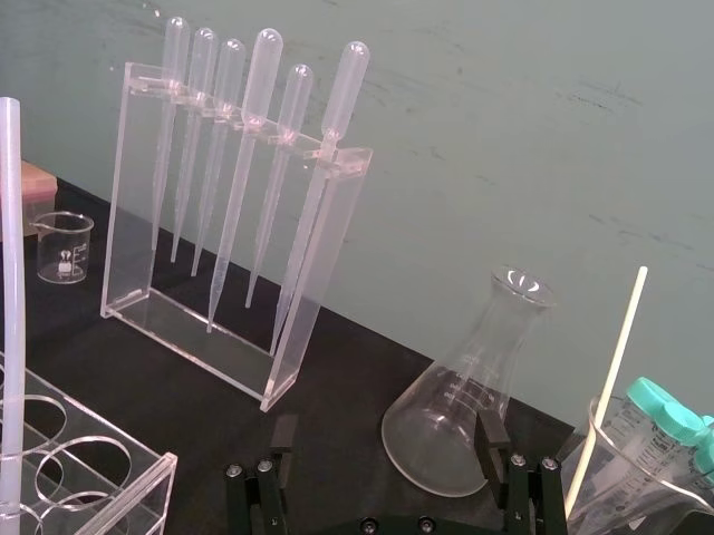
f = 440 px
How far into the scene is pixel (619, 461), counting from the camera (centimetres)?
~26.0 centimetres

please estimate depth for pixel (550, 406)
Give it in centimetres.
~67.9 centimetres

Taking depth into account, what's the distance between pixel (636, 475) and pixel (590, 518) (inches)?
~1.7 inches

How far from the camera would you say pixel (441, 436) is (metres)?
~0.283 metres

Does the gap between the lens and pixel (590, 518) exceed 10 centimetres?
yes

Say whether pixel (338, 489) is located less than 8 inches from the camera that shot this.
no

